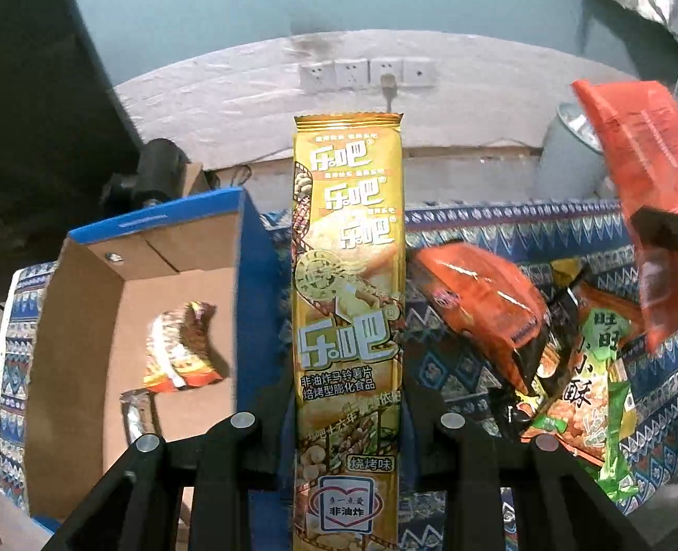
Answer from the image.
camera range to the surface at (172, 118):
72.2 cm
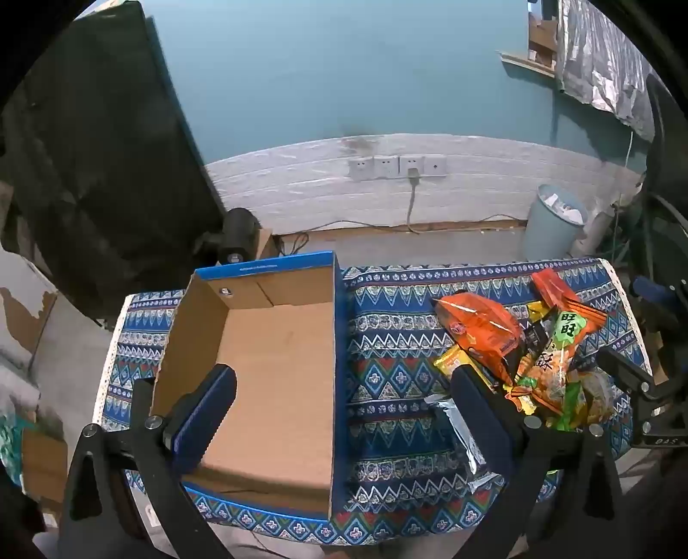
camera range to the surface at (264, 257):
93.2 cm
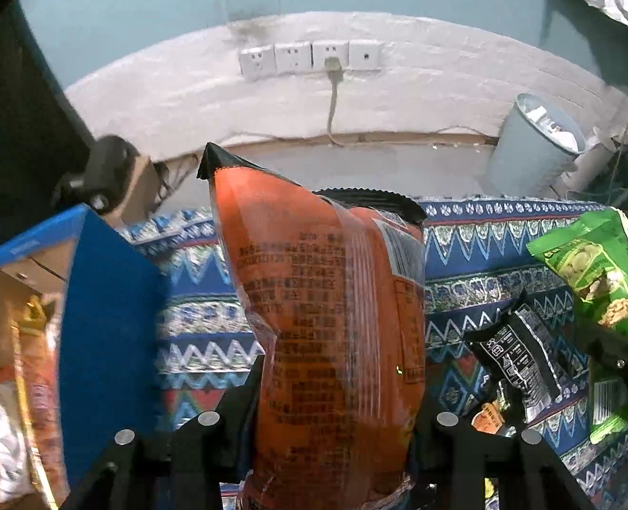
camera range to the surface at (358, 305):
7.6 cm
